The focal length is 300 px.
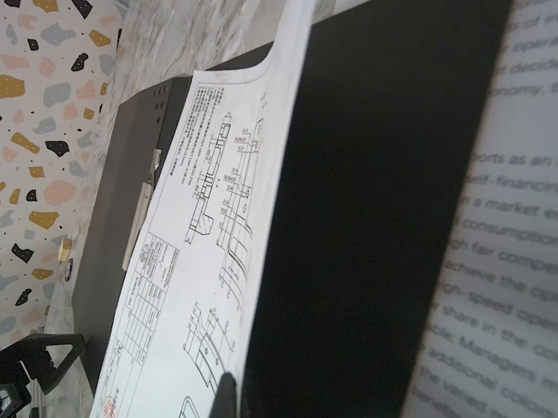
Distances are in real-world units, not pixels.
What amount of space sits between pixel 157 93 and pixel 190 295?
8.62 inches

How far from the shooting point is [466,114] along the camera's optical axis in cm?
10.5

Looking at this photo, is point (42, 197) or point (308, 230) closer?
point (308, 230)

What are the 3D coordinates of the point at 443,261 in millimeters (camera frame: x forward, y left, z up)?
(101, -50, -16)

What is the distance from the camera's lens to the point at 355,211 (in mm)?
124

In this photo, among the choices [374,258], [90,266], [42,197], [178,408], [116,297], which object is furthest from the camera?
[42,197]

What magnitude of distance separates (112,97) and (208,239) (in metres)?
0.458

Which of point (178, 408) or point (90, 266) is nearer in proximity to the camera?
point (178, 408)

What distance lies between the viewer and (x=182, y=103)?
267mm

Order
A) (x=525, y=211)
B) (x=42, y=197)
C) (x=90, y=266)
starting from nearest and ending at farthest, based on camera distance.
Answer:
(x=525, y=211)
(x=90, y=266)
(x=42, y=197)

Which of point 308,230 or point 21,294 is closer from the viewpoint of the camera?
point 308,230

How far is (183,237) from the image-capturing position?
0.205 m

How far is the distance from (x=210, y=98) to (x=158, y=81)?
15.6 cm

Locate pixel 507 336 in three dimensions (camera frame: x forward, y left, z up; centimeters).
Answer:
(8.8, -5.9, -3.2)

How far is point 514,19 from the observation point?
10.3 centimetres

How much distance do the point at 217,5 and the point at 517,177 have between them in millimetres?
259

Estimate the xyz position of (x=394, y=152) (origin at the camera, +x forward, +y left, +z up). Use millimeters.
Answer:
(118, -41, 19)

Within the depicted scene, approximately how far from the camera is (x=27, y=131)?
0.546 metres

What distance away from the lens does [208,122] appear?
8.67 inches

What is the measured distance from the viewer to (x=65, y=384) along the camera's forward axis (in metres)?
0.376

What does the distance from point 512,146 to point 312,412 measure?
10.8 centimetres

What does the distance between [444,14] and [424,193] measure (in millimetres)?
61

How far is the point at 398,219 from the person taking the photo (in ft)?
0.368
